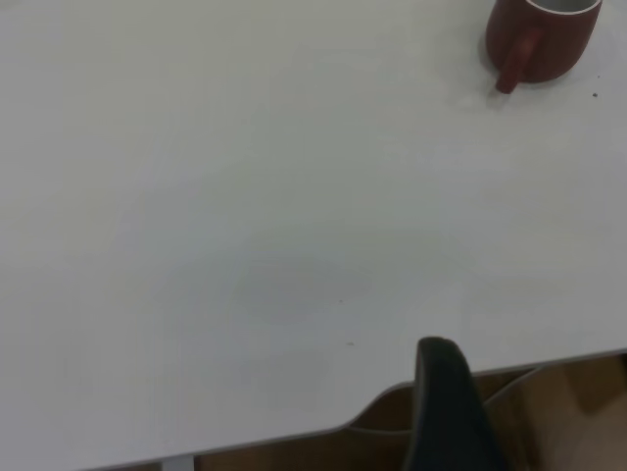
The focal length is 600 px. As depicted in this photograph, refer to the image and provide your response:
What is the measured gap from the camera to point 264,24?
60.9 cm

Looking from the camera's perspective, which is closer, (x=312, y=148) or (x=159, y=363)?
(x=159, y=363)

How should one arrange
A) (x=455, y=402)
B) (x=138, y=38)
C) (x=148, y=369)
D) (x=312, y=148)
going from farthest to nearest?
(x=138, y=38) → (x=312, y=148) → (x=148, y=369) → (x=455, y=402)

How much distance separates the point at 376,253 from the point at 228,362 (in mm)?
149

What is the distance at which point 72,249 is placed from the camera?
0.51m

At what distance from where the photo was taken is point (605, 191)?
52.2cm

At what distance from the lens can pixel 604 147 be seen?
1.776 ft

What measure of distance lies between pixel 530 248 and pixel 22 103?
480mm

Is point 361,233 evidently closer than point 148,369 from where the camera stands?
No

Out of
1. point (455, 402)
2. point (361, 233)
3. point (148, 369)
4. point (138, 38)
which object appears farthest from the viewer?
point (138, 38)

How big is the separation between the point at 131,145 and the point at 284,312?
0.21 metres

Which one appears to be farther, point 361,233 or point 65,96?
point 65,96

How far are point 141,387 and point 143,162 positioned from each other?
0.661 feet

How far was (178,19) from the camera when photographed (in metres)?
0.61

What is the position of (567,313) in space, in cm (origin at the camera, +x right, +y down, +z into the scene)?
(19.5, 5.6, 47.7)

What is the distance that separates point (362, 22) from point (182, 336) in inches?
14.14

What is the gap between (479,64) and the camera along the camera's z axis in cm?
58.4

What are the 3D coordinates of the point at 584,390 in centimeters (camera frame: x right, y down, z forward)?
(55.8, 31.1, 128.0)

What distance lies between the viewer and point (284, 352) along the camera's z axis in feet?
1.53

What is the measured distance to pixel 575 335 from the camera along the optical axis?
46.9cm

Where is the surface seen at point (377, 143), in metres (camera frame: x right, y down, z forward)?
(0.052, -0.090, 0.548)

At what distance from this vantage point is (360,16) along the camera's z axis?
61.2 centimetres

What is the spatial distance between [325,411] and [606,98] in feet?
1.27
